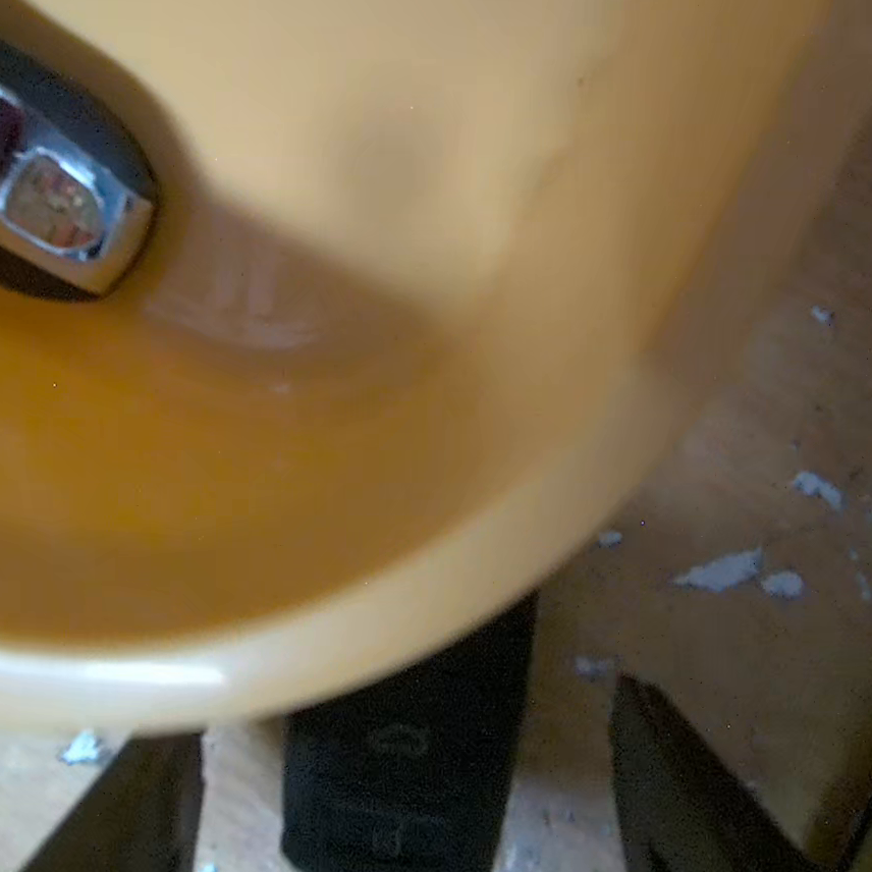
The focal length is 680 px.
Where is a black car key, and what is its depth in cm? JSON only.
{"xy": [402, 754], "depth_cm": 9.6}
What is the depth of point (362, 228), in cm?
10.9
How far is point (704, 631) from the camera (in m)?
0.110
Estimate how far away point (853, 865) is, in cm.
10.6
